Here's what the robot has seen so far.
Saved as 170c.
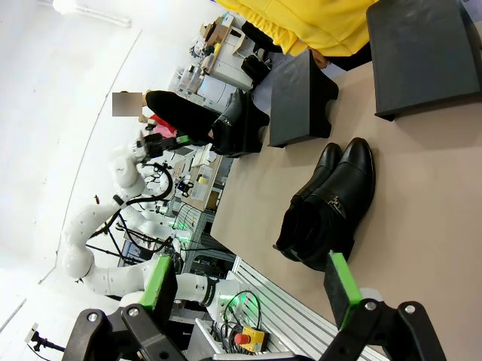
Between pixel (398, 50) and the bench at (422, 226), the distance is 30 cm.
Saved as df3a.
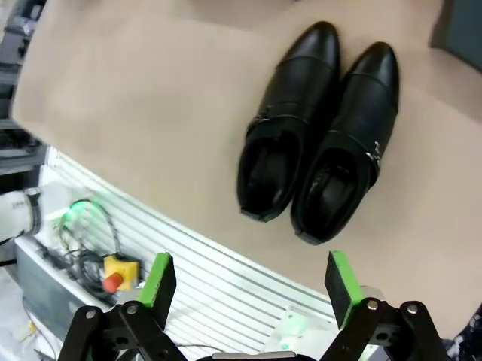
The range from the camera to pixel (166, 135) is 42 cm.
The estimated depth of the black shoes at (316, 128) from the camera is 28 cm.
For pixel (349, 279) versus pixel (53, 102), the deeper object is pixel (53, 102).
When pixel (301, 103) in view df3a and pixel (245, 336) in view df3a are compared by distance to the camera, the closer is pixel (301, 103) in view df3a.
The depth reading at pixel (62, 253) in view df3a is 69 cm.
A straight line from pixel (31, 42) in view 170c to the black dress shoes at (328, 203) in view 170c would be 580 cm long.
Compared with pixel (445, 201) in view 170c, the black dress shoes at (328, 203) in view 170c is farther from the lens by 14 cm.
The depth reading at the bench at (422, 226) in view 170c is 35 cm.
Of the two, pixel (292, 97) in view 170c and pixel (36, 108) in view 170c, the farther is pixel (36, 108) in view 170c.
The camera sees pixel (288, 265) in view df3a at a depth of 39 cm.
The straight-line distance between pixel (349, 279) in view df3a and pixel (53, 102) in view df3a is 66 cm.
